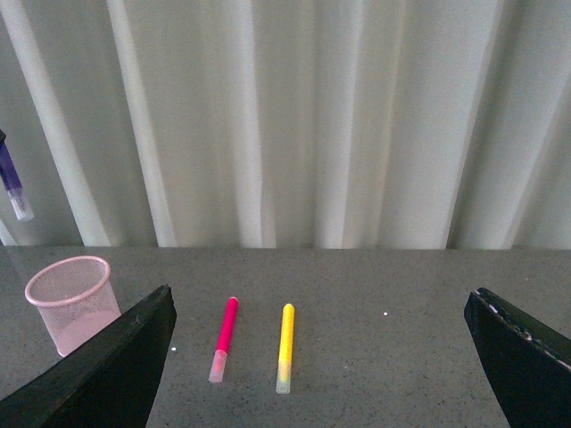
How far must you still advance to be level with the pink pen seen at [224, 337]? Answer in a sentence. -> Looking down the gripper's axis, the fingertips are behind the pink pen seen at [224, 337] by 24.1 cm.
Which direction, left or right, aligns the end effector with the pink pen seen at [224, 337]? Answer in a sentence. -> For alignment with the pink pen seen at [224, 337], the direction of travel is left.
